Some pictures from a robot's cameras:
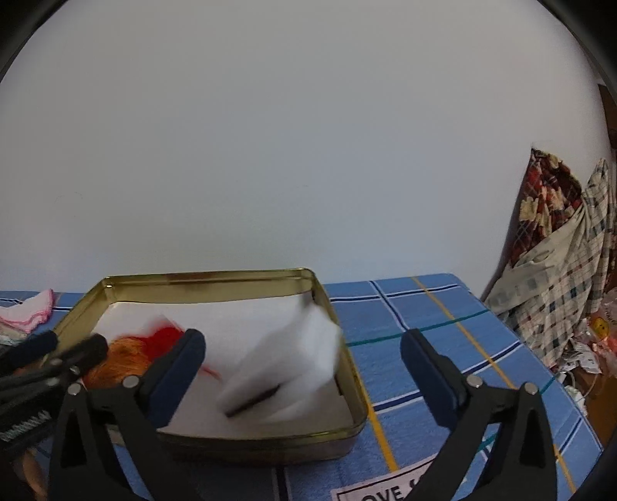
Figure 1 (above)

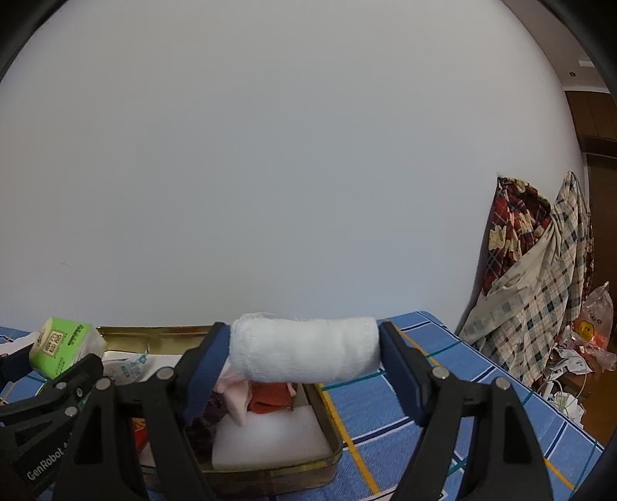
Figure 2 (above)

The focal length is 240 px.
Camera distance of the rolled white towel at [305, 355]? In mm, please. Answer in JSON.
{"answer_mm": 95}
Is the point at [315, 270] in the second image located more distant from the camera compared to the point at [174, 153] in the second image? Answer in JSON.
{"answer": true}
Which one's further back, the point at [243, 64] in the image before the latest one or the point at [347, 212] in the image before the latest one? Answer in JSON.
{"answer": "point at [347, 212] in the image before the latest one"}
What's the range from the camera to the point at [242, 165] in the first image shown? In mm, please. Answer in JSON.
{"answer_mm": 259}
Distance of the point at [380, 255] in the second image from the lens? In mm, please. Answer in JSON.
{"answer_mm": 354}
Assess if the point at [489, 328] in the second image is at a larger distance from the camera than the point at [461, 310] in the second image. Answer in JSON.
{"answer": false}
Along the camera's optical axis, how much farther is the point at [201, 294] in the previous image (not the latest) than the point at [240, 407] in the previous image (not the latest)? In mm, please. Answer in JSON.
{"answer_mm": 121}
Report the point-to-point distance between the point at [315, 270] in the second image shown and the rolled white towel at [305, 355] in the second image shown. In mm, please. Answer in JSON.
{"answer_mm": 237}
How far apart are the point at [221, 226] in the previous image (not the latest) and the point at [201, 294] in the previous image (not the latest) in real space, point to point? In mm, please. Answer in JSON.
{"answer_mm": 89}
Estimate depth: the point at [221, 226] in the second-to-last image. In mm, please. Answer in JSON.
{"answer_mm": 287}
